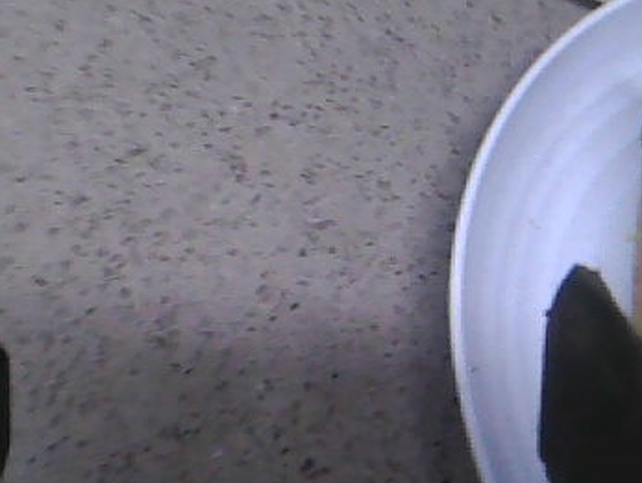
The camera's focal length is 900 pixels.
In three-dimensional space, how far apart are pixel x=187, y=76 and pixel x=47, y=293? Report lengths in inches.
2.9 inches

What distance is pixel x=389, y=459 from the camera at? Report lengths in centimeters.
22.7 centimeters

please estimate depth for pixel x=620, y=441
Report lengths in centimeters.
9.6 centimeters

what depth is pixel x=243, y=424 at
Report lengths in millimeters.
227 millimeters

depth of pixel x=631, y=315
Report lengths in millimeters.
242 millimeters

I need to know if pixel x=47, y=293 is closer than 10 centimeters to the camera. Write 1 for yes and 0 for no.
0

